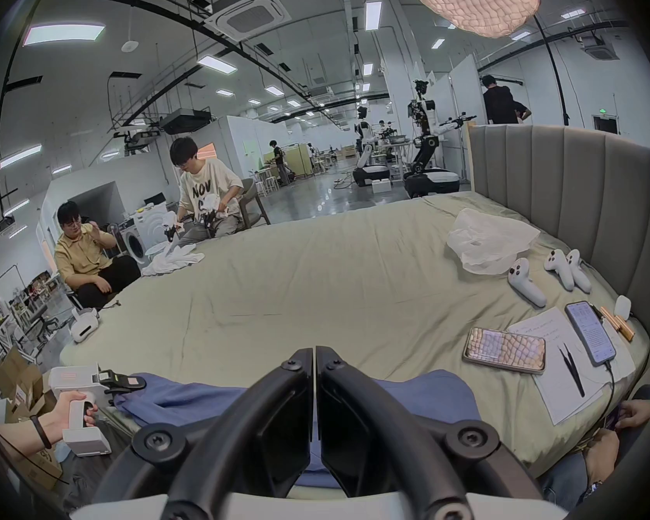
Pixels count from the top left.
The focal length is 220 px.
Could you check which is nearer to the camera, the spot at pixel (450, 166) or the spot at pixel (313, 320)?
Answer: spot at pixel (313, 320)
Could you check which is nearer to the camera, the spot at pixel (377, 428) or the spot at pixel (367, 73)?
Answer: spot at pixel (377, 428)
Could you check which is nearer to the camera, the spot at pixel (179, 354) or the spot at pixel (356, 180)?
Answer: spot at pixel (179, 354)
Check: the spot at pixel (253, 87) nearer than 2.3 m to camera? Write 1 for yes and 0 for no.
Answer: 0
How far does the spot at pixel (313, 320) sit from the spot at pixel (450, 166), in m? Number only.
Answer: 4.16
What is the Euclidean distance between the spot at pixel (367, 73) and the spot at pixel (253, 87), in m? Number only.
Answer: 3.83
How far is the spot at pixel (179, 354) away from the spot at pixel (377, 428), in m? Number only.
Answer: 0.56
